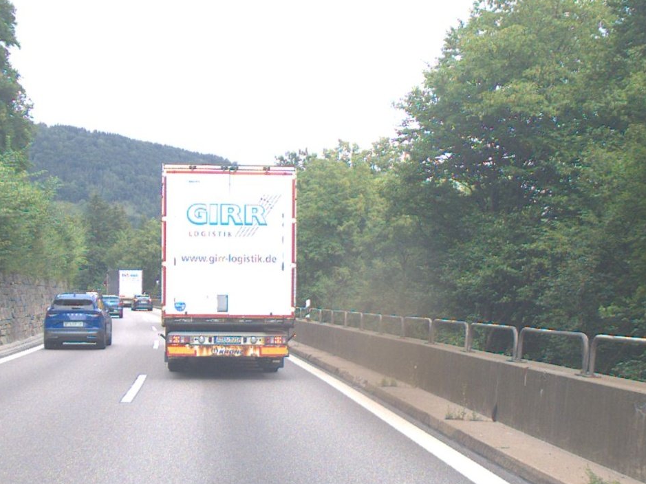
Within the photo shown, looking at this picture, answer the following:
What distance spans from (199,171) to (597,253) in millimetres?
11894

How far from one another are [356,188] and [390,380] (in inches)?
1944

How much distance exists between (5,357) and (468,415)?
17.9 m

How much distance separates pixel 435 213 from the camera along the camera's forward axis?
42.3m

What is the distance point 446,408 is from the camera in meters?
15.1

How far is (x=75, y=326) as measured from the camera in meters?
31.5

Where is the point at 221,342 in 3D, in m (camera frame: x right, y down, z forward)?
(-1.89, 1.78, 20.59)

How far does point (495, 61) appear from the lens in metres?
31.7

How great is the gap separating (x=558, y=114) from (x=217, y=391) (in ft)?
47.3

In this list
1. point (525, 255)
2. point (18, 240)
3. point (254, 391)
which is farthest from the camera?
point (18, 240)

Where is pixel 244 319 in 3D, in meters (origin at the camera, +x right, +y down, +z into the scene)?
(-1.44, 1.35, 20.35)

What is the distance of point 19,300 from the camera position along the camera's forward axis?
3919 centimetres

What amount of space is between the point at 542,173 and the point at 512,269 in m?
2.84

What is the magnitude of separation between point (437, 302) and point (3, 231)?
14768 mm

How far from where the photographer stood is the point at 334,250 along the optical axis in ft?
219

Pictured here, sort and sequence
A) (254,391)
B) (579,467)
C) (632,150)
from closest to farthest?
(579,467)
(254,391)
(632,150)

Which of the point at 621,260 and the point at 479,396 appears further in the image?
the point at 621,260

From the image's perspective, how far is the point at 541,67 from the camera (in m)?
31.1

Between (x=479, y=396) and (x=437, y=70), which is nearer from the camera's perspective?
(x=479, y=396)

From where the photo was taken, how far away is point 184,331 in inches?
830

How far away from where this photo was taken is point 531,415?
12.4 m

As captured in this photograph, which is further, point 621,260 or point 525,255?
point 525,255

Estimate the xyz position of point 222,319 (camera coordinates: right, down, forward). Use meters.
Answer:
(-1.85, 1.35, 20.31)
